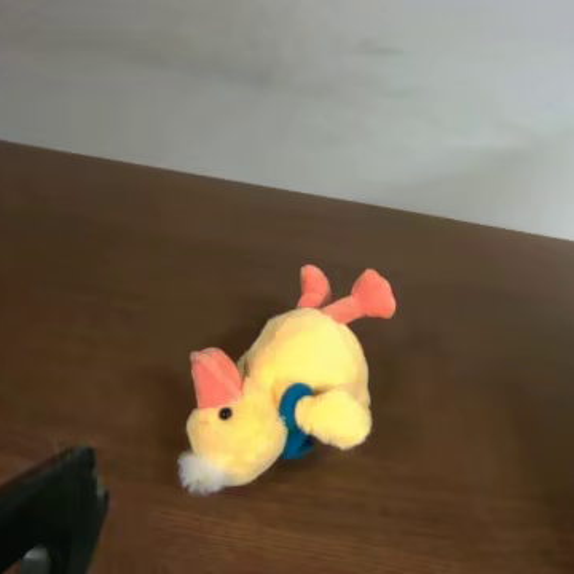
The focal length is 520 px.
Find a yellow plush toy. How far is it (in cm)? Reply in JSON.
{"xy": [283, 399], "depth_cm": 26.7}
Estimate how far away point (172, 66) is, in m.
0.56
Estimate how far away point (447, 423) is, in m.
0.33
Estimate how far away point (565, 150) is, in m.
0.56
